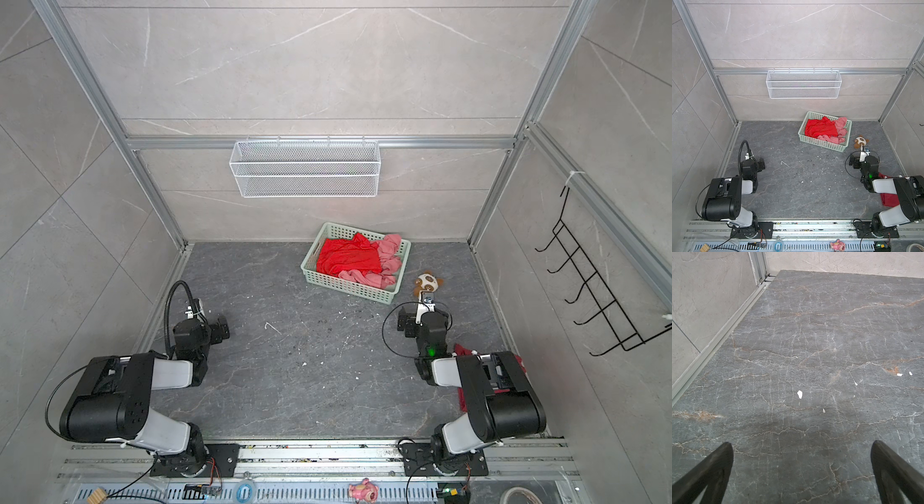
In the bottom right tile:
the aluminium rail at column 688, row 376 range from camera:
265 mm
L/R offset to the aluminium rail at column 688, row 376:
212 mm to the left
